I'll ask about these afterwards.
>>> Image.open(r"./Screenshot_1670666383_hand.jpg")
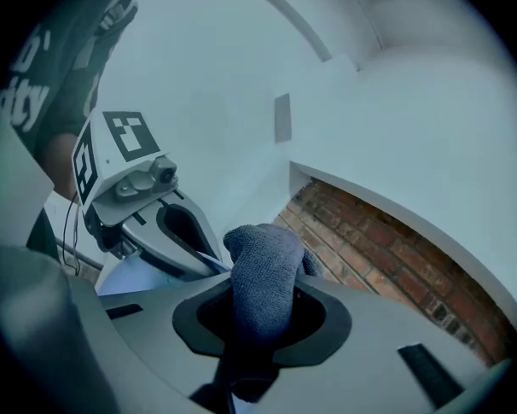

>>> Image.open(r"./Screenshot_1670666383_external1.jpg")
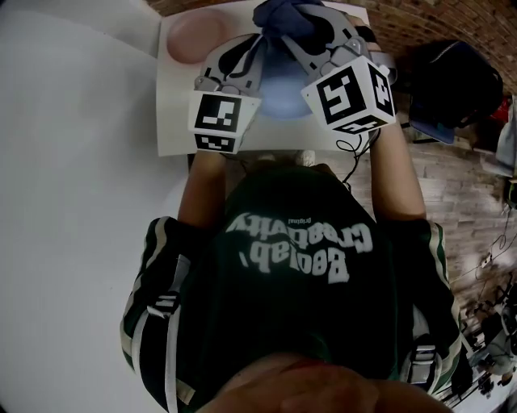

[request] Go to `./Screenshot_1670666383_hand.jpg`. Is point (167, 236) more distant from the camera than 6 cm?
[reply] Yes
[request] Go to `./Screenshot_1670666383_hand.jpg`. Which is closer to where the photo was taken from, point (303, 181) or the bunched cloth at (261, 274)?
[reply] The bunched cloth at (261, 274)
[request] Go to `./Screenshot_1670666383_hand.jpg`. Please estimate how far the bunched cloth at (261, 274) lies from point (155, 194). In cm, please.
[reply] Roughly 12.7 cm
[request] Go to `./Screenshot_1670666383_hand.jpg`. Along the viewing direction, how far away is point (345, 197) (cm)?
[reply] Roughly 45.6 cm
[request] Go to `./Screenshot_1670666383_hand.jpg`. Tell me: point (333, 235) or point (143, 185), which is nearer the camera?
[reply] Point (143, 185)
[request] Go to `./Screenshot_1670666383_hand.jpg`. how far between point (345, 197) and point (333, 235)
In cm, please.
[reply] Roughly 16.0 cm
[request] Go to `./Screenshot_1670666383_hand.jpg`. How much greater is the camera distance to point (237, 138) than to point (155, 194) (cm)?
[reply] Roughly 47.4 cm
